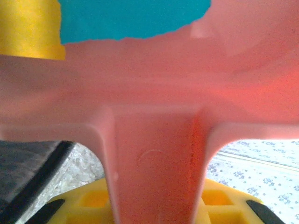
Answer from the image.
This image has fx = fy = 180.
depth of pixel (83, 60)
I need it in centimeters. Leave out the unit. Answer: 6.8
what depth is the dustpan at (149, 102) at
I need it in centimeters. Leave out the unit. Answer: 5.4
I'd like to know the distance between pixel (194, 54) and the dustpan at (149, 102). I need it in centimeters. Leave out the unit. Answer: 2.8
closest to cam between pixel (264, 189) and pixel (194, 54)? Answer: pixel (194, 54)
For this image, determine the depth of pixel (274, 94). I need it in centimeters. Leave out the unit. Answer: 5.8
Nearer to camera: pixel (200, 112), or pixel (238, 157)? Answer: pixel (200, 112)
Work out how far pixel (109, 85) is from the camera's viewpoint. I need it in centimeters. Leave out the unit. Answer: 6.3
